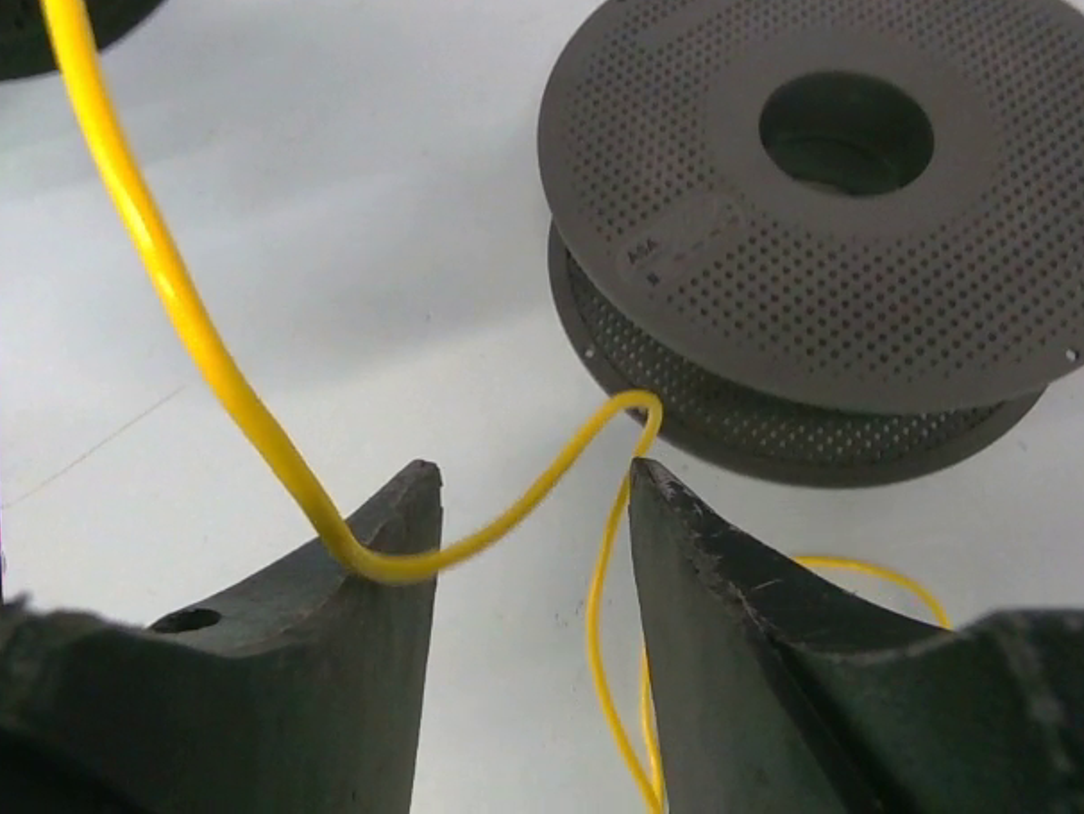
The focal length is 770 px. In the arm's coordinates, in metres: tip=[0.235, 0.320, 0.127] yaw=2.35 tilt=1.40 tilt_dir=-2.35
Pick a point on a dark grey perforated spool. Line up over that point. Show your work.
Dark grey perforated spool: pixel (918, 195)
Spot straight below the gripper: (559, 613)
Gap right in the picture ≈ 0.112 m
Gap up in the picture ≈ 0.105 m
Picture right, in the arm's axes = (cos(yaw), sin(yaw)) = (cos(2.35), sin(2.35)) = (-0.703, 0.711)
Picture up, in the arm's axes = (-sin(yaw), cos(yaw)) = (-0.711, -0.703)
Move = gap right × picture right + gap up × picture up = 0.112 × (-0.703, 0.711) + 0.105 × (-0.711, -0.703) = (-0.153, 0.006) m
New position = tip + move = (0.235, 0.320) + (-0.153, 0.006) = (0.082, 0.326) m
Distance to move = √((-0.153)² + 0.006²) = 0.153 m
Lined up before moving (within 0.02 m)? 0.153 ≥ 0.02, so no
